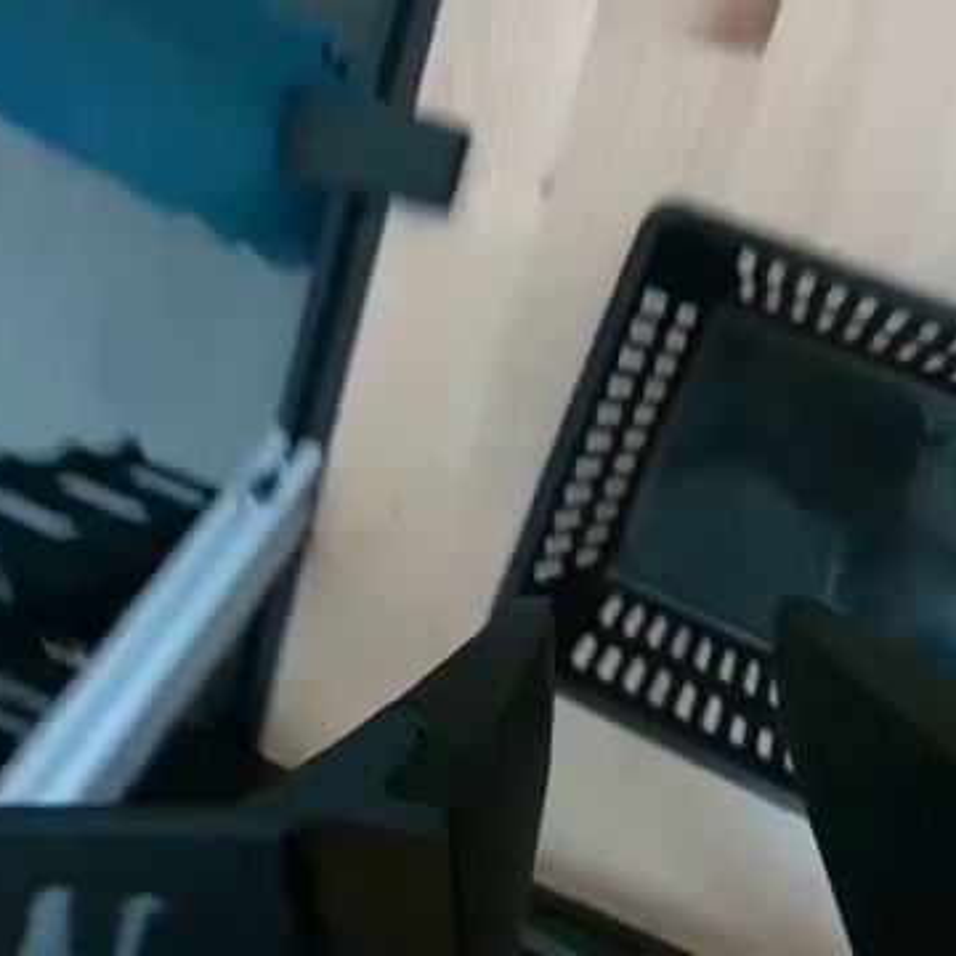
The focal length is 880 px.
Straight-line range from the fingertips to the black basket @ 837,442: 13 centimeters.
